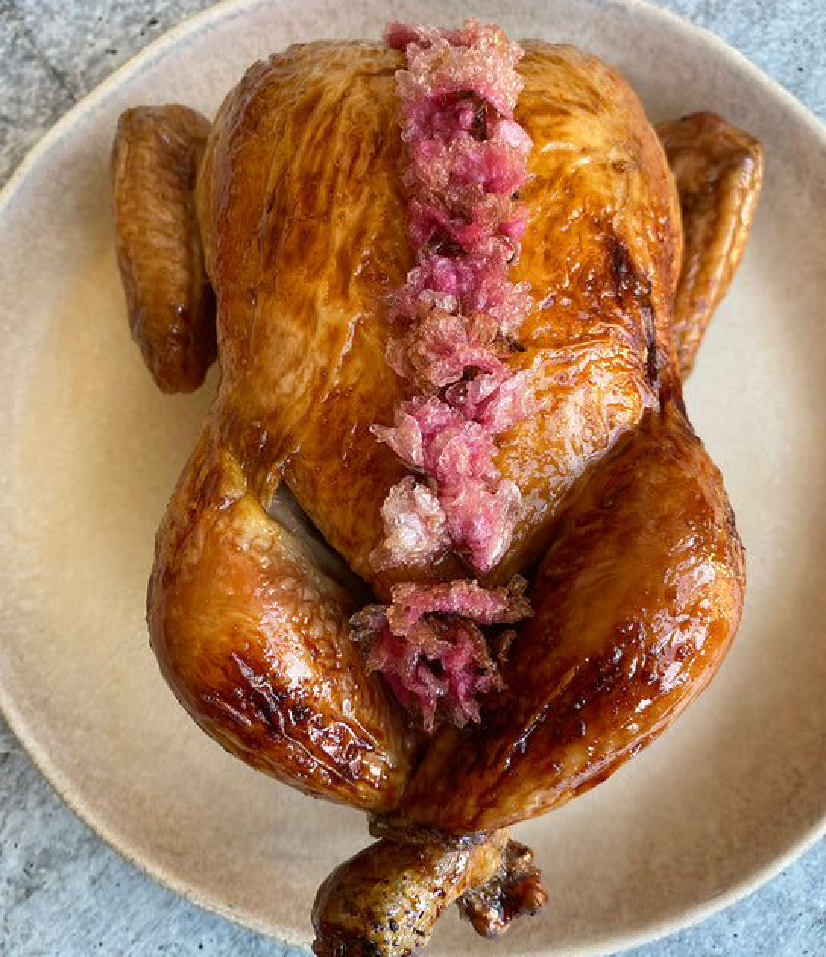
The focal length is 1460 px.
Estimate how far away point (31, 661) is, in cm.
44.5
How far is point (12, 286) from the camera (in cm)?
45.3
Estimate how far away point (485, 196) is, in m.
0.352
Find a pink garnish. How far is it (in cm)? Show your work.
Pixel: (451, 366)
Opposite edges: (433, 725), (469, 20)
Apparent size = sqrt((469 - 433)^2 + (725 - 20)^2) = 706 px
Actual size: about 17.0 cm
Depth = focal length * actual size / apparent size = 1460 * 17.0 / 706 = 35.2 cm
